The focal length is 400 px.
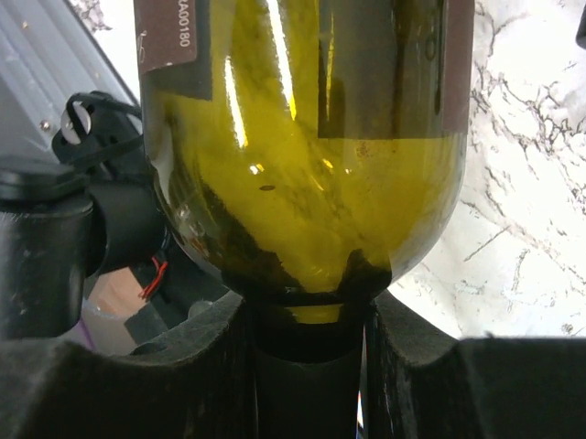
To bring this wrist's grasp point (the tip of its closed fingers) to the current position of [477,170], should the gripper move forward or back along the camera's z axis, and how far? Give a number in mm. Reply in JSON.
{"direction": "forward", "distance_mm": 69}

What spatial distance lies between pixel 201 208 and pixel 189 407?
1.51 inches

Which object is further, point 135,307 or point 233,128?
point 135,307

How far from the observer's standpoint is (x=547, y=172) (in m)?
0.20

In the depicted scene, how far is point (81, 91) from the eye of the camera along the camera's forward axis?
0.32 metres

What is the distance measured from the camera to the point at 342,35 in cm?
7.1

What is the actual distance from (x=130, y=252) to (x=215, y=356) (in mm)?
212

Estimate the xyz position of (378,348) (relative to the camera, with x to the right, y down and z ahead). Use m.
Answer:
(0.018, 0.027, 0.082)

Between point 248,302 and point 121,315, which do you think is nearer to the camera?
point 248,302

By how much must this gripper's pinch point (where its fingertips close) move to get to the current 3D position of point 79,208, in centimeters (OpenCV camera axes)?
(-11.1, -2.5, 5.2)

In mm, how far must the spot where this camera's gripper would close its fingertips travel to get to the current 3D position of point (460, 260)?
120

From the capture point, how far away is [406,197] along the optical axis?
0.08 m

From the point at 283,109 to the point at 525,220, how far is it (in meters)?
0.19

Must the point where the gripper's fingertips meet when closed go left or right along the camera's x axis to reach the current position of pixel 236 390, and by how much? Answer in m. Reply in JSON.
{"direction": "left", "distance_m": 0.021}

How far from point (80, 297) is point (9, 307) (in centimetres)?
3.4

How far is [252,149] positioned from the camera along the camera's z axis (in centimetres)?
7.7

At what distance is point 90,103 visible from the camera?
0.31 meters

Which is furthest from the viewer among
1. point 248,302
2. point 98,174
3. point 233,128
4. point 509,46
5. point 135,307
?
point 135,307

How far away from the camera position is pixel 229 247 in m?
0.09

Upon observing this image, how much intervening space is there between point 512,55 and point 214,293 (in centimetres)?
24.3

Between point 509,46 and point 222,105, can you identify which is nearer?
point 222,105

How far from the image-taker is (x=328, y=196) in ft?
0.26

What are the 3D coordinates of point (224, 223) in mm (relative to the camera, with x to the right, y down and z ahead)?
(-14, 1, 84)

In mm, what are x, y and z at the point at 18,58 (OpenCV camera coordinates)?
(-223, -131, 345)

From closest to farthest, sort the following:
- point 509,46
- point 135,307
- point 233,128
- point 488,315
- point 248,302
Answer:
point 233,128 → point 248,302 → point 509,46 → point 488,315 → point 135,307

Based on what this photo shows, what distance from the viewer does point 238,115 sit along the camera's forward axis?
7.7cm

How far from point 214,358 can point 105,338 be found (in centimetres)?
31.4
